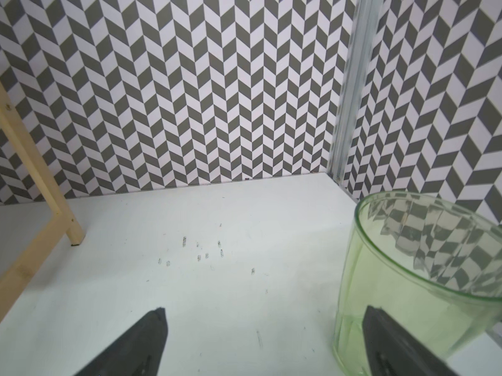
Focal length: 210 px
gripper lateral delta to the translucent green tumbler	7.8 centimeters right
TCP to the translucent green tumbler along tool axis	0.8 centimeters
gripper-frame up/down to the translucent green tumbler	1.0 centimeters up
